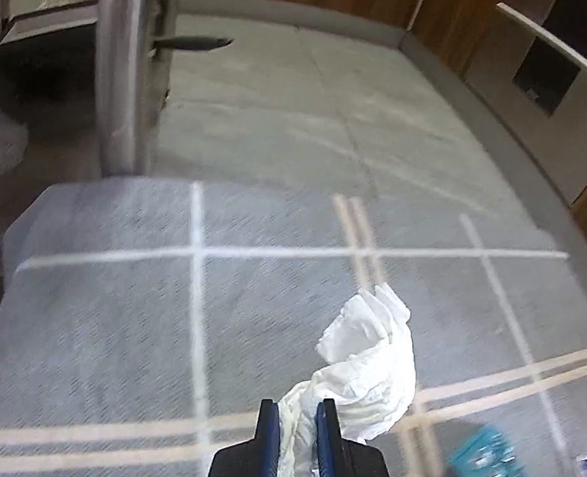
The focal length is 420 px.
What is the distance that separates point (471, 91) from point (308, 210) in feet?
3.528

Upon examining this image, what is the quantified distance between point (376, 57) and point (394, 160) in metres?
0.729

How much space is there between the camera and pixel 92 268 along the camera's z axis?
9.51 inches

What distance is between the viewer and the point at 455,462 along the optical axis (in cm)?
18.4

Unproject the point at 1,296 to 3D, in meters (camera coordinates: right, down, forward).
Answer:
(-0.308, 0.046, 0.357)

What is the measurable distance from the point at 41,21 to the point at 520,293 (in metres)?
0.847

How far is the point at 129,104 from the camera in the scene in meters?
0.267

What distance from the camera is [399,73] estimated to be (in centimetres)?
134.7

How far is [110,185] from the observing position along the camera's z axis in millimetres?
293

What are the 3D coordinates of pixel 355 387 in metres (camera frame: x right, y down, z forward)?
(0.019, 0.044, 0.117)

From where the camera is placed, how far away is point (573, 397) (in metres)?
0.261

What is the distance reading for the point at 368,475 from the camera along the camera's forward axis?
2.94 inches

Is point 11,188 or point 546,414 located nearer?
point 546,414

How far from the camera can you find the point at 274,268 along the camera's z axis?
27.8 centimetres

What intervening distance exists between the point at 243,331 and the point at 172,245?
79 millimetres

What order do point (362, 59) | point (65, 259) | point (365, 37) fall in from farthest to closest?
point (365, 37) > point (362, 59) > point (65, 259)

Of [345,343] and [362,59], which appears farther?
[362,59]
